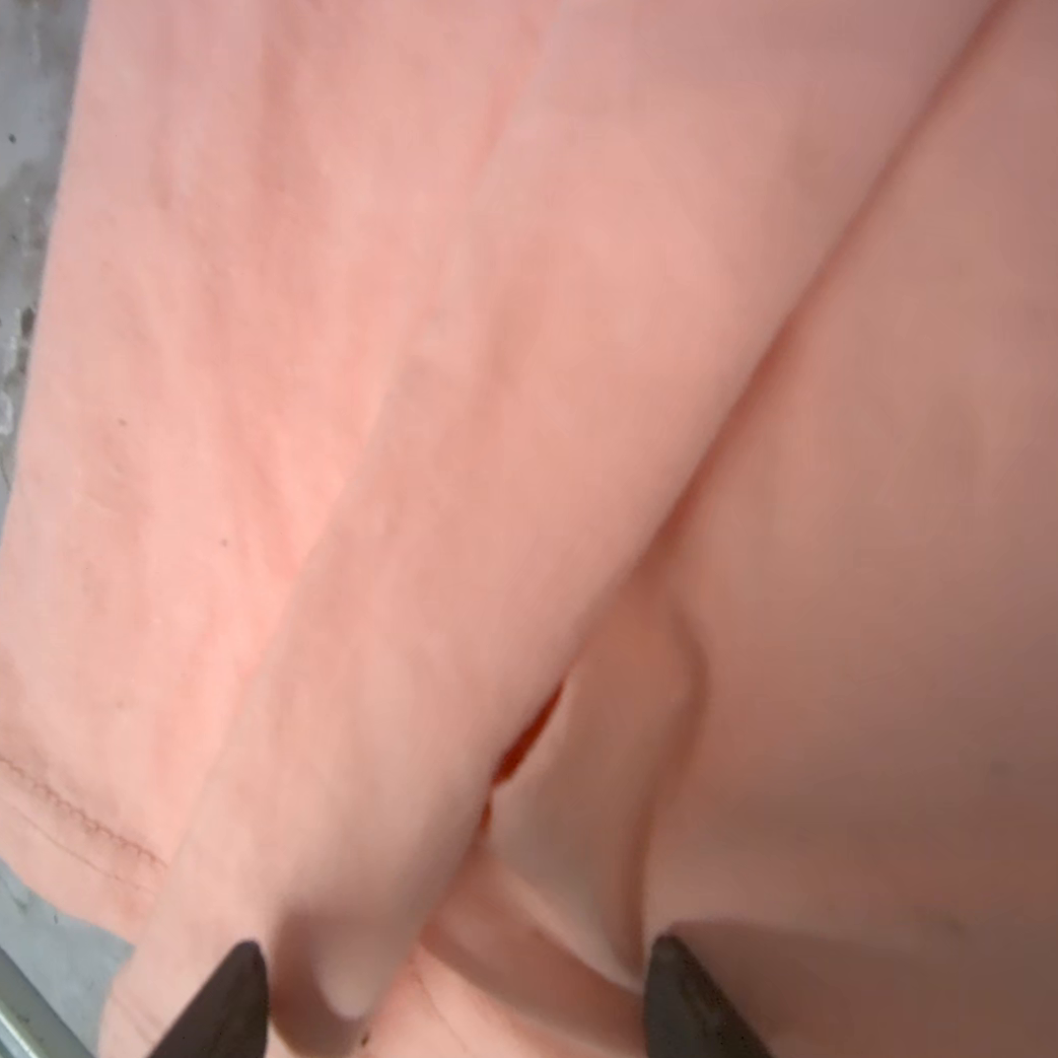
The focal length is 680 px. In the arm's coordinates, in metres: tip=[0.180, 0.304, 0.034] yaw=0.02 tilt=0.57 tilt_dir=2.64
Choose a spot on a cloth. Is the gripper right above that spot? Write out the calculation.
Cloth: pixel (731, 442)
Where the gripper would land: (469, 947)
Error right in the image ≈ 0.030 m
Error up in the image ≈ 0.067 m
Image right, in the arm's axes = (cos(yaw), sin(yaw)) = (cos(0.02), sin(0.02)) = (1.000, 0.020)
Image up, in the arm's axes = (-sin(yaw), cos(yaw)) = (-0.020, 1.000)
Move = error right × image right + error up × image up = 0.030 × (1.000, 0.020) + 0.067 × (-0.020, 1.000) = (0.029, 0.068) m
Goal = tip + move = (0.180, 0.304) + (0.029, 0.068) = (0.209, 0.372) m
Length of the move = √(0.029² + 0.068²) = 0.074 m
Lined up (within 0.02 m)? 0.074 ≥ 0.02, so no
